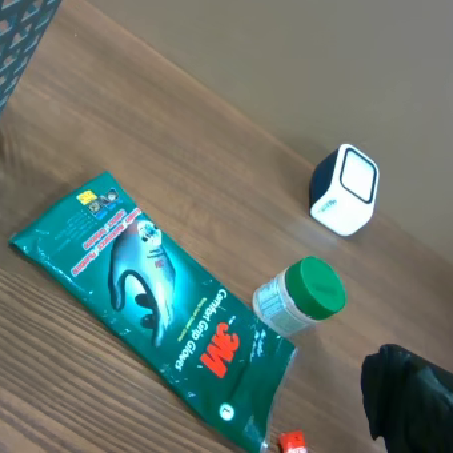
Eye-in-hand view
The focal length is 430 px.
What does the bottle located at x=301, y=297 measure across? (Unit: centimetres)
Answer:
6.2 centimetres
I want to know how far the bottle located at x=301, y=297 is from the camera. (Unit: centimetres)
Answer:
44.4 centimetres
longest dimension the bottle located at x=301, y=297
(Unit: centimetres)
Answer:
9.3 centimetres
